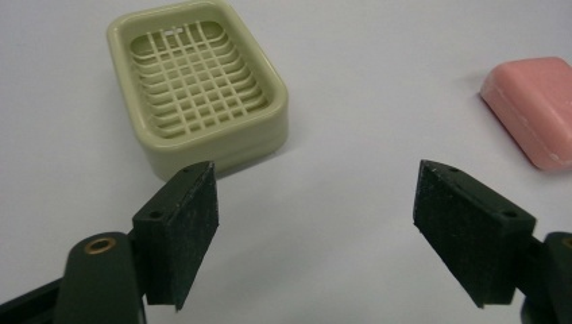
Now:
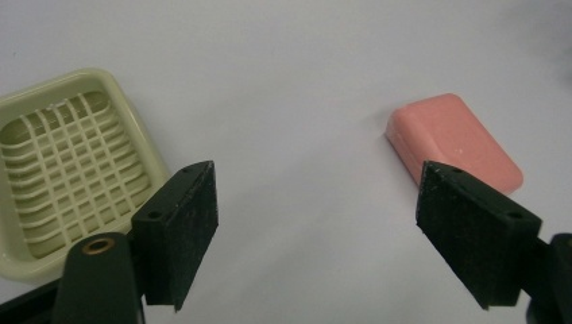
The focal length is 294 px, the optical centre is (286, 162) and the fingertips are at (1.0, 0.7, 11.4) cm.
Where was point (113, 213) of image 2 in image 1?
[229, 116]
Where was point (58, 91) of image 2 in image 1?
[182, 15]
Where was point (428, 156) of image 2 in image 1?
[534, 106]
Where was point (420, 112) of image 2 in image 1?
[523, 69]
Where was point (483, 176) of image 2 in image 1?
out of view
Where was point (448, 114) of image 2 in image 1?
[554, 72]
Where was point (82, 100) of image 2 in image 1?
[199, 28]
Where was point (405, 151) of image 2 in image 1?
[505, 105]
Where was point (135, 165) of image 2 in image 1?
[251, 86]
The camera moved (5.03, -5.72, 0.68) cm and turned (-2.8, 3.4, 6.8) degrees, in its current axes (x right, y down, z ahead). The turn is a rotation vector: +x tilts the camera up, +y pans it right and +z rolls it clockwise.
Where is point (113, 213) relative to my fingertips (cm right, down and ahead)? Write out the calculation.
Match in image 1: (229, 116)
Lens distortion: small
With the camera's turn undone = (229, 116) rotated by (2.8, -3.4, -6.8) degrees = (204, 109)
Disparity in y = 109 − 213 = -104 px
Pixels from centre = 109 − 162 = -53 px
Depth = (focal length × move down − pixels from centre × move ahead) ÷ disparity = (294 × (-5.72) − (-53) × 0.68) ÷ (-104) = (-1681.68 − (-36.04)) ÷ (-104) = -1645.64 ÷ (-104) = 15.8 cm
Right of the camera = (x − centre x) × depth ÷ focal length = (113 − 286) × 15.8 ÷ 294 = -9.3 cm
Down from the camera = (y − centre y) × depth ÷ focal length = (213 − 162) × 15.8 ÷ 294 = 2.7 cm
From the fingertips = (right, down, depth) − fingertips = (-9.3, 2.7, 15.8) − (1.0, 0.7, 11.4) = (-10.3, 2.0, 4.4) cm
If I closed now, would that point be between the fingertips? no
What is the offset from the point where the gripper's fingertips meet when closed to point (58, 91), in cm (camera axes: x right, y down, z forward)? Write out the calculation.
Match in image 1: (182, 15)
Lens distortion: small
With the camera's turn undone = (182, 15) rotated by (2.8, -3.4, -6.8) degrees = (140, 8)
Disparity in y = 8 − 91 = -83 px
Pixels from centre = 8 − 162 = -154 px
Depth = (focal length × move down − pixels from centre × move ahead) ÷ disparity = (294 × (-5.72) − (-154) × 0.68) ÷ (-83) = (-1681.68 − (-104.72)) ÷ (-83) = -1576.96 ÷ (-83) = 19.0 cm
Right of the camera ≈ -14.9 cm
Down from the camera ≈ -4.7 cm
From the fingertips = (right, down, depth) − fingertips = (-14.9, -4.7, 19.0) − (1.0, 0.7, 11.4) = (-15.9, -5.4, 7.6) cm
If I closed now, would that point be between the fingertips? no
